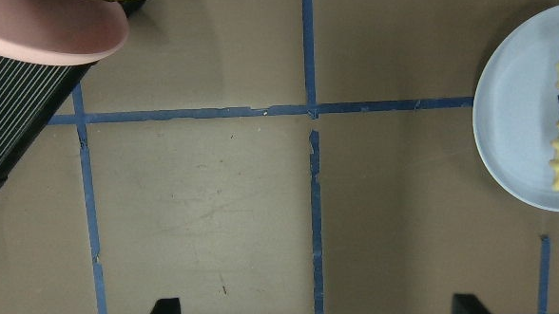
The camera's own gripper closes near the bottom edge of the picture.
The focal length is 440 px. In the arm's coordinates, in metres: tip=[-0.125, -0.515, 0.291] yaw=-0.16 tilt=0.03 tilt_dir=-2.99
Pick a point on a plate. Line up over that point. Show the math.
Plate: pixel (515, 113)
Spot straight below the gripper: (299, 168)
Gap right in the image ≈ 0.215 m
Gap up in the image ≈ 0.054 m
Image right, in the arm's axes = (cos(yaw), sin(yaw)) = (cos(-0.16), sin(-0.16)) = (0.987, -0.159)
Image up, in the arm's axes = (-sin(yaw), cos(yaw)) = (0.159, 0.987)
Move = gap right × image right + gap up × image up = 0.215 × (0.987, -0.159) + 0.054 × (0.159, 0.987) = (0.221, 0.019) m
Goal = tip + move = (-0.125, -0.515) + (0.221, 0.019) = (0.096, -0.496) m
Length of the move = √(0.221² + 0.019²) = 0.222 m
Lined up before moving (within 0.02 m)? 0.222 ≥ 0.02, so no
